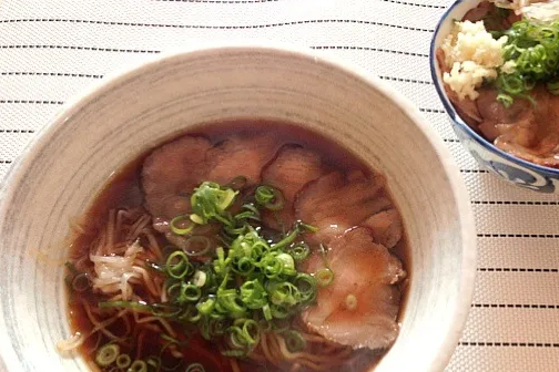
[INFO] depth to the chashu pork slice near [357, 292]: 41.9 cm
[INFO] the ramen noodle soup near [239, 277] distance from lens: 41.1 cm
